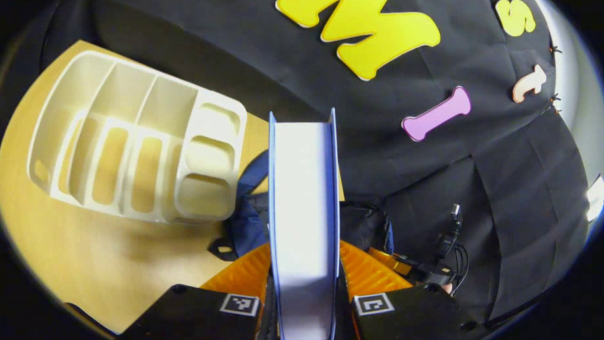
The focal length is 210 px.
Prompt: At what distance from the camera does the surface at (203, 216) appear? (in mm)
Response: 273mm

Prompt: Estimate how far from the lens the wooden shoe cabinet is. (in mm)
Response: I don't see a wooden shoe cabinet.

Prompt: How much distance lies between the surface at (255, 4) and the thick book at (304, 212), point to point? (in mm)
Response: 426mm

